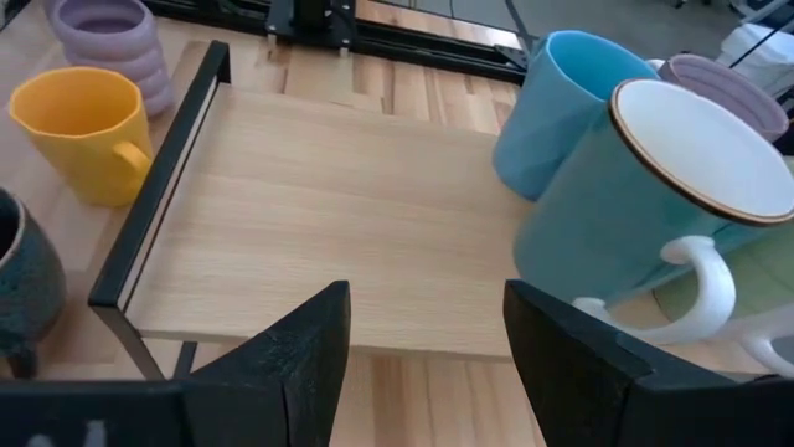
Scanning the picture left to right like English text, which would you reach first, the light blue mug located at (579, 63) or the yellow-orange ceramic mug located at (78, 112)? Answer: the yellow-orange ceramic mug
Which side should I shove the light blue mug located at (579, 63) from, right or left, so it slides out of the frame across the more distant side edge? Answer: right
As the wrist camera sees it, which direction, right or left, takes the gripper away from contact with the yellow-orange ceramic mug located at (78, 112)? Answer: right
